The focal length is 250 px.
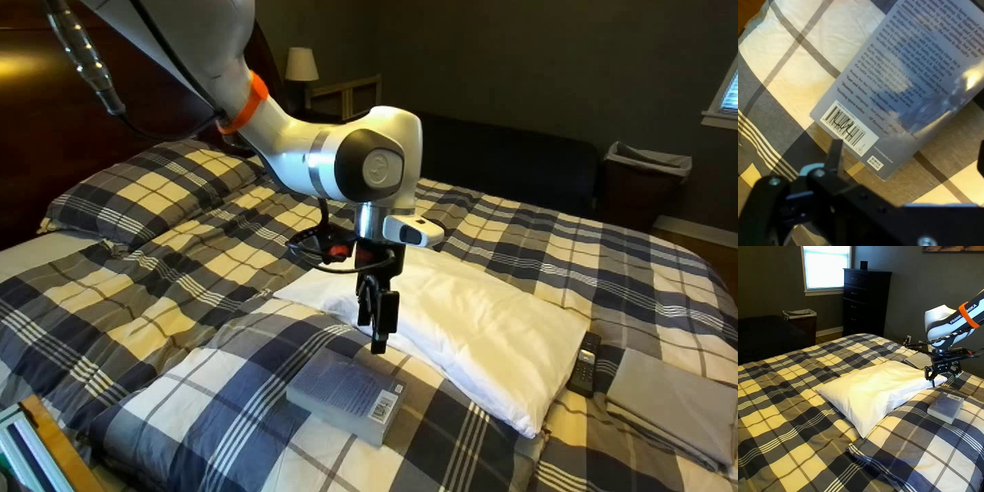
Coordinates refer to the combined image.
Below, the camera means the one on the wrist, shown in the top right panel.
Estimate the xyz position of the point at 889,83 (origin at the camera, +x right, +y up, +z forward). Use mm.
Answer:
(26, 37, 233)

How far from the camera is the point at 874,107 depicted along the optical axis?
242 mm

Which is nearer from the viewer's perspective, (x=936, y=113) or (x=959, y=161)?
(x=936, y=113)

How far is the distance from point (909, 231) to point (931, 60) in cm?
17.6

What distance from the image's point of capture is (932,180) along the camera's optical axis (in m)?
0.278

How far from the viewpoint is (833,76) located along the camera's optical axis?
274 millimetres

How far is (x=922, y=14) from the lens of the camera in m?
0.211

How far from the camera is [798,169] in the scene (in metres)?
0.332

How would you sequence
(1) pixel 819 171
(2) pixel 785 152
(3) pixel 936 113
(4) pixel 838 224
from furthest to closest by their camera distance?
1. (2) pixel 785 152
2. (3) pixel 936 113
3. (1) pixel 819 171
4. (4) pixel 838 224

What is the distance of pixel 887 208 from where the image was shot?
0.282 feet

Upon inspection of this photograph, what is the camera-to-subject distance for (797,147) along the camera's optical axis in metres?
0.319

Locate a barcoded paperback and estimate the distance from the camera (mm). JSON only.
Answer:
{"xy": [915, 82], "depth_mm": 227}

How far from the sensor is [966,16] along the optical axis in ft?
0.669

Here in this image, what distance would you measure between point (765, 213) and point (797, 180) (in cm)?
3.0

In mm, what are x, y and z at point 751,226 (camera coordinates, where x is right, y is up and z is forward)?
(-36, -34, 84)

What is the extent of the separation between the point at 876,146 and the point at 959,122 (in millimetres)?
86

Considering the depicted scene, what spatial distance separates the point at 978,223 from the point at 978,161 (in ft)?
0.269

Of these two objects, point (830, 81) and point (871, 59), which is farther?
point (830, 81)
